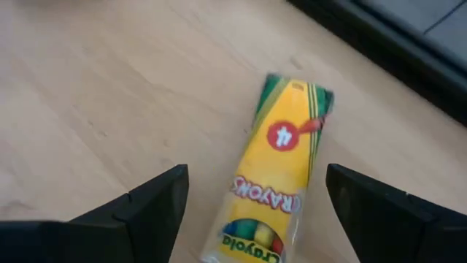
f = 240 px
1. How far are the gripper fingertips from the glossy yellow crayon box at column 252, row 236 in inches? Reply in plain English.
Distance from the fingertips to the glossy yellow crayon box at column 252, row 236: 1.1 inches.
